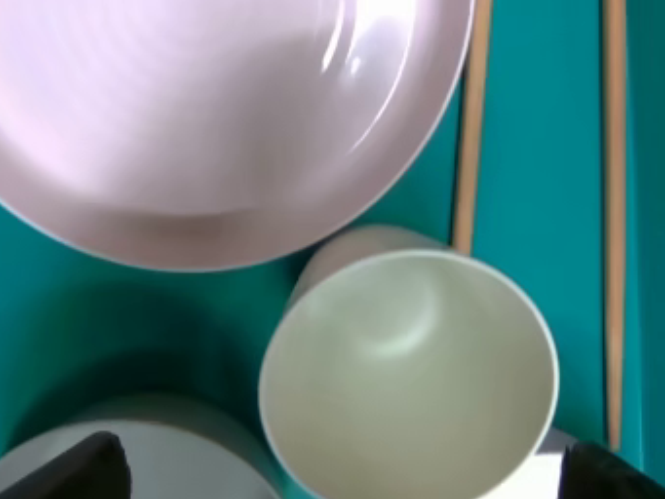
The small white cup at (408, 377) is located 14 centimetres from the end effector's fingertips.
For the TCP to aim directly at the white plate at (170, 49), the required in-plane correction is 6 centimetres left and 4 centimetres up.
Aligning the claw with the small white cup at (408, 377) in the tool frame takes 2 centimetres right and 8 centimetres down.
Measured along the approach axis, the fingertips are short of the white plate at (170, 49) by 16 centimetres.
